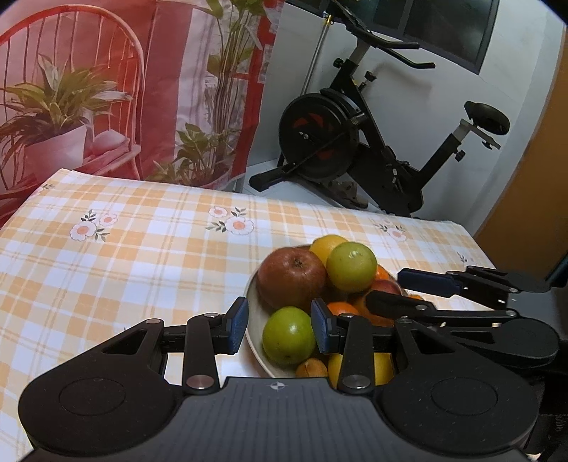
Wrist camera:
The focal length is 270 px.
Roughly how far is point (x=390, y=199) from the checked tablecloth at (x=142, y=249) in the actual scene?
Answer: 1154 mm.
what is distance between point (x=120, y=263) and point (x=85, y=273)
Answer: 43 mm.
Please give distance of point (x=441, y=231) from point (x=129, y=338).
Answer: 575 mm.
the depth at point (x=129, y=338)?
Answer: 81 mm.
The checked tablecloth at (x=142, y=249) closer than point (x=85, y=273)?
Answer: Nope.
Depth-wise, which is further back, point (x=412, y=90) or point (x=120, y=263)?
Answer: Point (x=412, y=90).
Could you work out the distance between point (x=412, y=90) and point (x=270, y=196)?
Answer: 952 mm.
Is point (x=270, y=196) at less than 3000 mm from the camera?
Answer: Yep.
